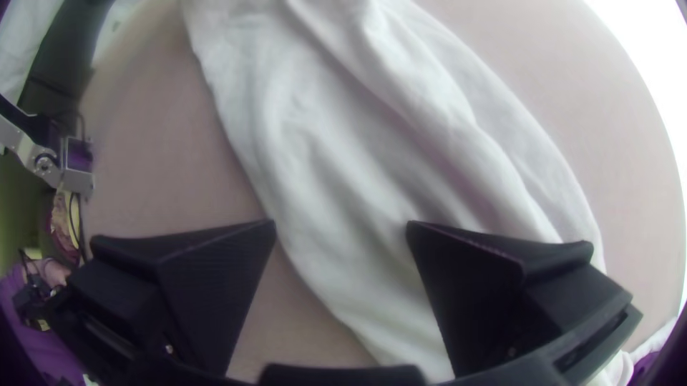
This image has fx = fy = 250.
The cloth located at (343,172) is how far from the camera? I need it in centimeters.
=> 14 cm from the camera.
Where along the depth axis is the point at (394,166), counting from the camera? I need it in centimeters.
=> It's about 13 cm away.
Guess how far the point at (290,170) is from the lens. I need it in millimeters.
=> Close to 141 mm.
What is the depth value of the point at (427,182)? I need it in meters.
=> Somewhere near 0.13 m.
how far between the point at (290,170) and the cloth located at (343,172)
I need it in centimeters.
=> That's roughly 3 cm.
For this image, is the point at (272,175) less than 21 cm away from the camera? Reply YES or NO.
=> YES.
